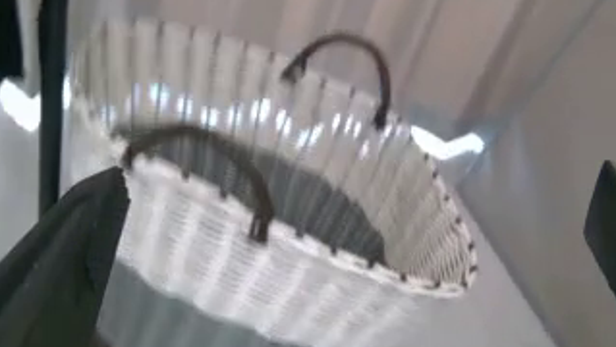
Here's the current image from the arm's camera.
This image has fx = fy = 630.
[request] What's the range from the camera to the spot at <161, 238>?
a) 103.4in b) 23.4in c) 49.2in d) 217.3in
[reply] b
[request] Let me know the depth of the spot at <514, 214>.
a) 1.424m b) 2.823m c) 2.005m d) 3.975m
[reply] a
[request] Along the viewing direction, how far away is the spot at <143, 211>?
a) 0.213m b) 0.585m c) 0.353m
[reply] b
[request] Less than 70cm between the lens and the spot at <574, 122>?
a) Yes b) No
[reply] b
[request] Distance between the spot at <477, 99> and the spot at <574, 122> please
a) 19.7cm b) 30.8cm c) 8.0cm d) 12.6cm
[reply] b
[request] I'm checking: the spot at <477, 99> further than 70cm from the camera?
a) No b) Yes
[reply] b
